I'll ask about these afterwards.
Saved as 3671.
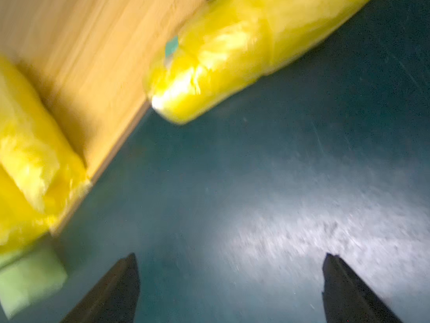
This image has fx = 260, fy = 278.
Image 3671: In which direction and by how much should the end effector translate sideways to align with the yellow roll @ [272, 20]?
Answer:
2.3 centimeters right
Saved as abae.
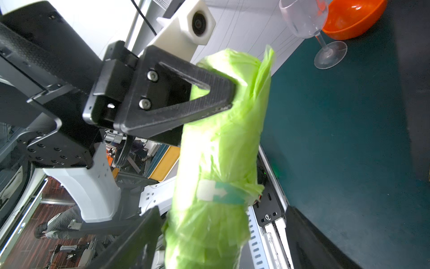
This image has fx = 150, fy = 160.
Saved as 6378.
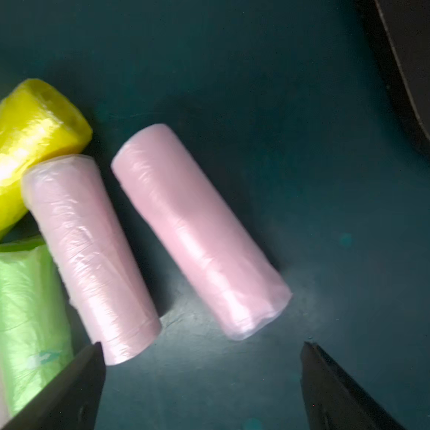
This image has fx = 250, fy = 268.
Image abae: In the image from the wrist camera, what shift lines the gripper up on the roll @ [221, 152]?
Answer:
0.2 centimeters right, 3.7 centimeters up
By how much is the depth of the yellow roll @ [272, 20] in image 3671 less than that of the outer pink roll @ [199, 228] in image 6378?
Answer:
2.3 centimeters
